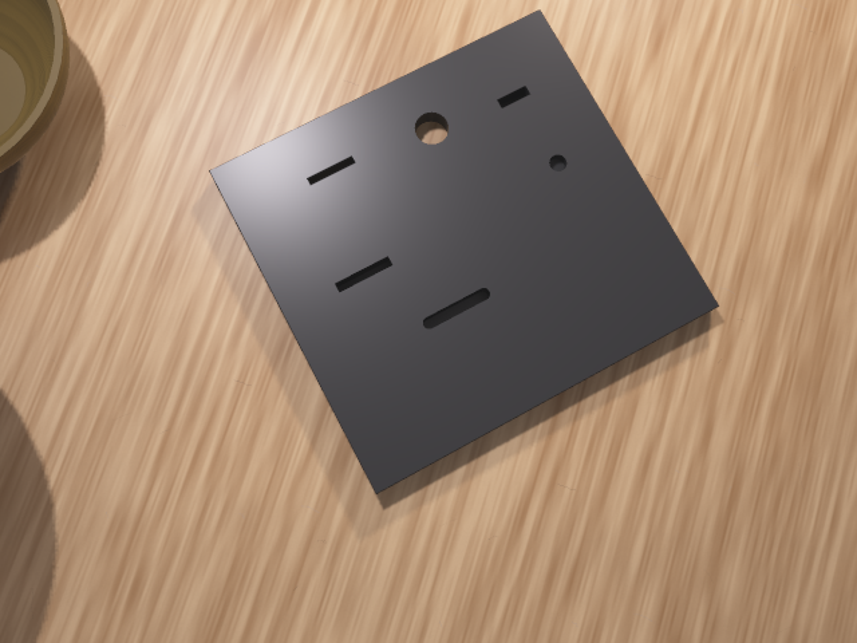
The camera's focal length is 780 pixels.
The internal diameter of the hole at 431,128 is 1.6 centimeters.
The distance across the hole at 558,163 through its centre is 0.8 centimeters.
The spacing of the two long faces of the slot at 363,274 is 0.5 centimeters.
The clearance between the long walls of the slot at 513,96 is 0.5 centimeters.
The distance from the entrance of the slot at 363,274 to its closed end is 0.9 centimeters.
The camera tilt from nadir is 10°.
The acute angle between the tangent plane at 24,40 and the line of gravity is 54°.
